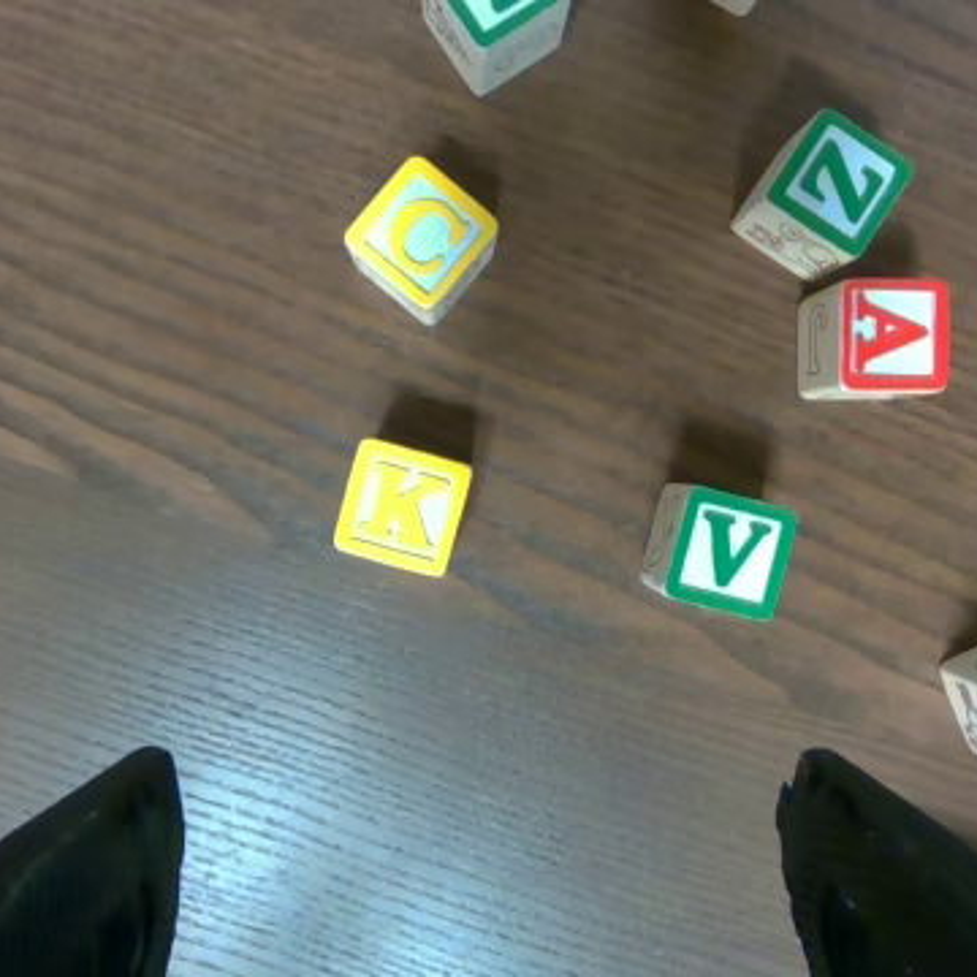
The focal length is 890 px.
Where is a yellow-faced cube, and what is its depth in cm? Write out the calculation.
Pixel: (405, 492)
Edges: (345, 491), (458, 523)
Size in pixels = √((458 − 345)² + (523 − 491)²) = 117 px
Actual size ≈ 3.0 cm
Depth = focal length × actual size / size in pixels = 890 × 3.0 / 117 = 22.8 cm
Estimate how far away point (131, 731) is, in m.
0.258
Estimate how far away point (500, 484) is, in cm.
25.9
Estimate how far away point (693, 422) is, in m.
0.260
